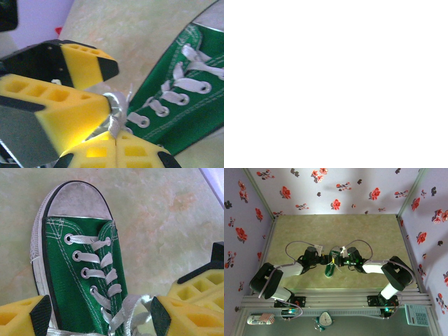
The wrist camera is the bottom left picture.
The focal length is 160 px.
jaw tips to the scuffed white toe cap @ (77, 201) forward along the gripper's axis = 88 millimeters
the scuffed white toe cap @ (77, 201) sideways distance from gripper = left by 25 millimeters
